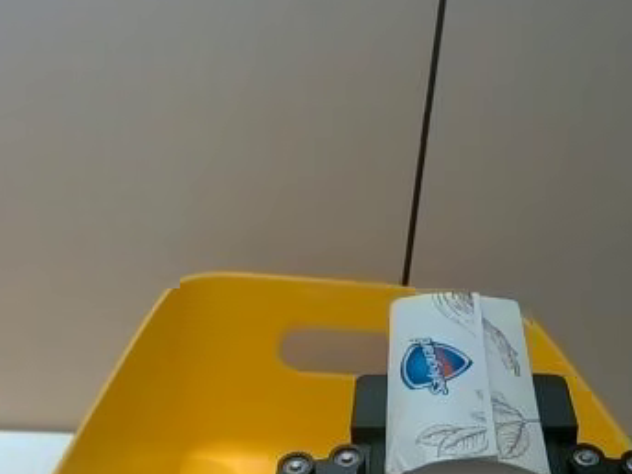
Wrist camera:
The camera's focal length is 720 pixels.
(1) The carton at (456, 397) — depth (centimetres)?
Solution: about 14.9 cm
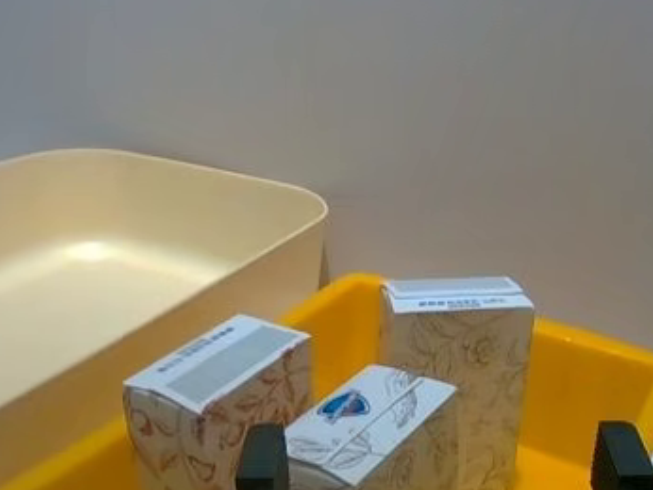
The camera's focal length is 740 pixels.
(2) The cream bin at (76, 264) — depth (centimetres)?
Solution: about 57.9 cm
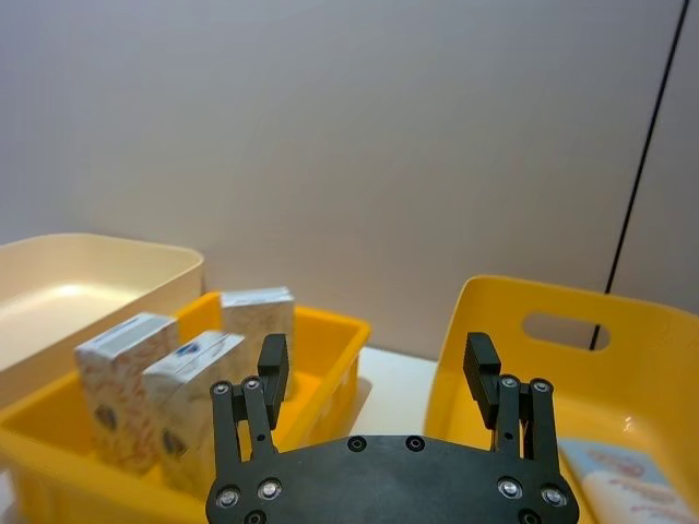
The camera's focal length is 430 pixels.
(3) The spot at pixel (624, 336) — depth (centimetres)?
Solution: about 40.1 cm
